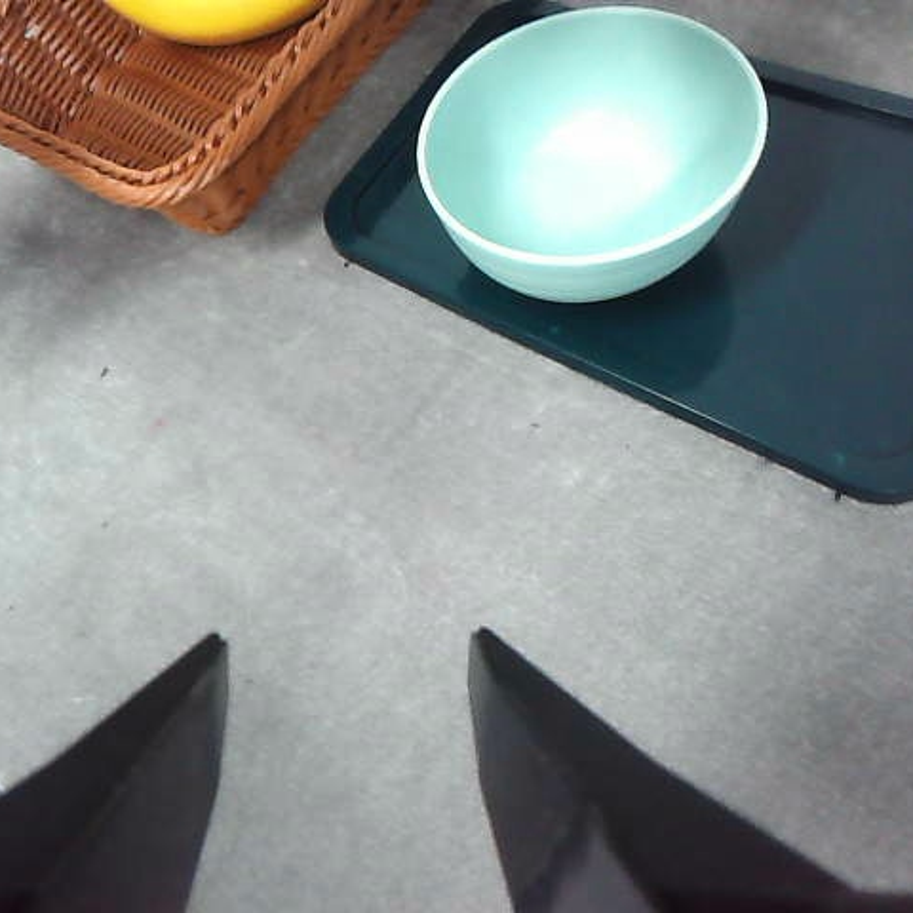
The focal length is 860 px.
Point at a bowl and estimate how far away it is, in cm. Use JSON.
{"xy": [594, 155], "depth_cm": 35.8}
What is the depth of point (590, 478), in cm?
31.3
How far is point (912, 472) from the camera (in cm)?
27.9
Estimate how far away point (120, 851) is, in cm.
8.1
